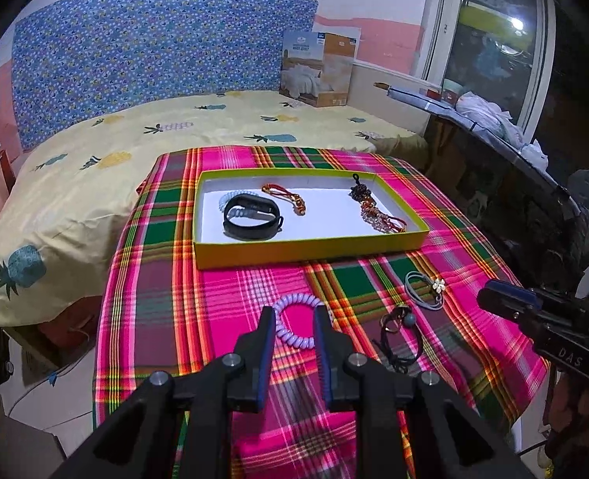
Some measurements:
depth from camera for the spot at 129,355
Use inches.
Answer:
About 5.5 in.
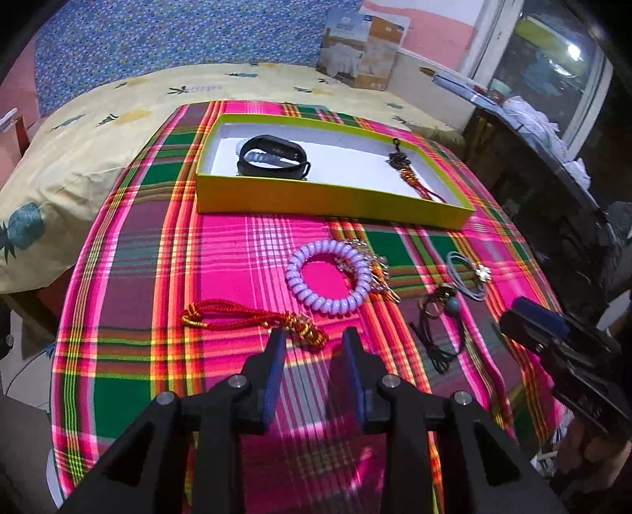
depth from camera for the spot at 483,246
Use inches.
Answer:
About 9.7 in.
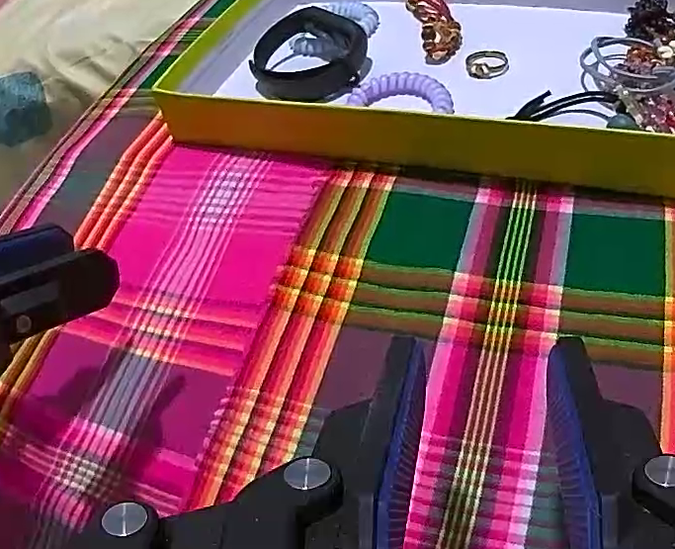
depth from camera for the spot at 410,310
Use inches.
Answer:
About 8.5 in.
